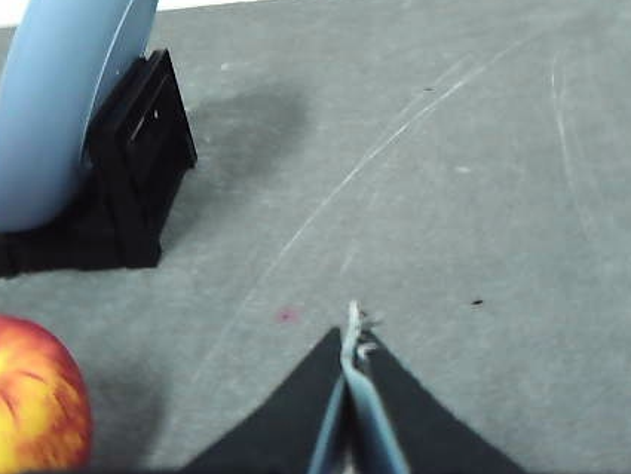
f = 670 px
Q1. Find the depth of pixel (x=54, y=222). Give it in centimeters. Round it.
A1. roughly 36 centimeters

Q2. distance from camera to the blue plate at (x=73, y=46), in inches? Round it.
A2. roughly 11 inches

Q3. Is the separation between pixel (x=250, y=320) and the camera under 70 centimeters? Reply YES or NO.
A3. YES

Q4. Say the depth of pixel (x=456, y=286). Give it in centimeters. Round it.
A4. roughly 32 centimeters

